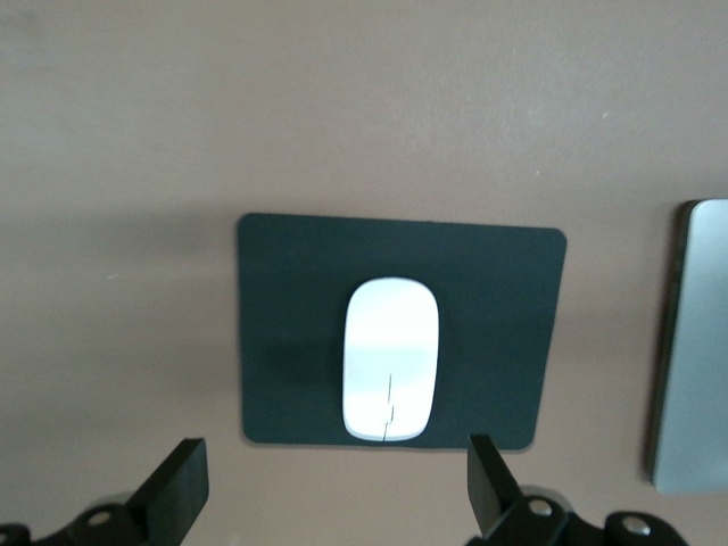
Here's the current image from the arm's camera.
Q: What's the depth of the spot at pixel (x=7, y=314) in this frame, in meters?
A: 0.282 meters
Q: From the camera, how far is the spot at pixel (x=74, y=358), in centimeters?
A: 29.2 centimeters
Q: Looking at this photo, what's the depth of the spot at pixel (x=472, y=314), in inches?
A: 11.6 inches
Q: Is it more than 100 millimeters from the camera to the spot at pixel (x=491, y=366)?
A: yep
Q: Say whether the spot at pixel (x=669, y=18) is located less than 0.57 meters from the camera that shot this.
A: yep
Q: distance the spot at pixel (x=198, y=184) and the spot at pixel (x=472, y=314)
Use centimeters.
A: 19.2 centimeters
